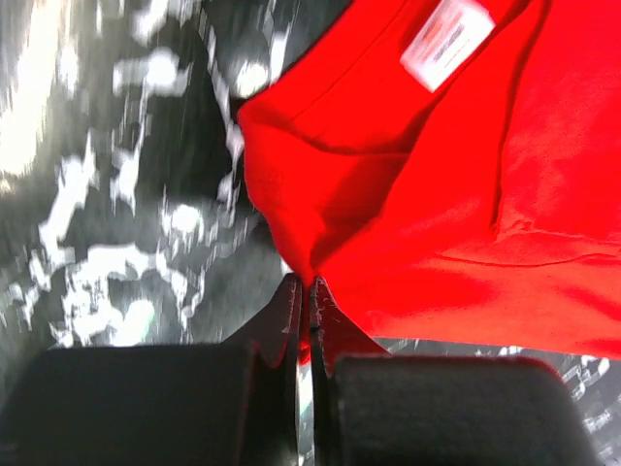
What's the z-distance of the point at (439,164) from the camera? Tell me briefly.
Roughly 148 mm from the viewpoint.
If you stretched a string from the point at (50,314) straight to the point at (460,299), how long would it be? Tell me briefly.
The distance is about 185 mm.
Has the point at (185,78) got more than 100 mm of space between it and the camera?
Yes.
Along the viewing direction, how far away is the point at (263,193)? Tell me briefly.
Around 139 mm.
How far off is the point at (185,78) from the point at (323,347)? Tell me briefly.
It comes to 101 mm.
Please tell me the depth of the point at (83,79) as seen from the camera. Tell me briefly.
The depth is 118 mm.
